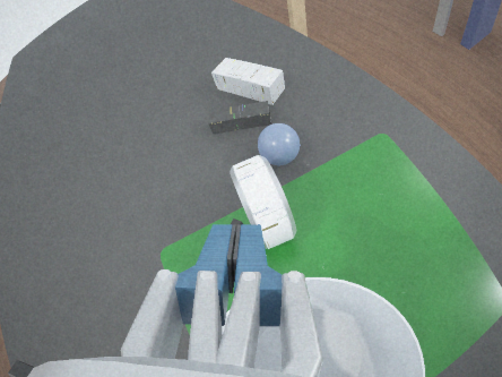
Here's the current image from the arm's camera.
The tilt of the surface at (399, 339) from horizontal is 89°.
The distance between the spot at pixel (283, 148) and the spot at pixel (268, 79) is 12 cm.
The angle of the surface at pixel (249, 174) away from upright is 79°.
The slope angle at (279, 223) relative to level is 58°.
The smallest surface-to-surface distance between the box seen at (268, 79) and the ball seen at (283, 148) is 6 cm.
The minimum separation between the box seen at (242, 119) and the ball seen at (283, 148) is 3 cm.
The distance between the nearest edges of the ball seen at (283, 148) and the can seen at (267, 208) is 2 cm.
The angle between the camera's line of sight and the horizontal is 60°.
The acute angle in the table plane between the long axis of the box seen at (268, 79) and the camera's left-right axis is 32°.
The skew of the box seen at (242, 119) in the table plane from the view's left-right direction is 3°.
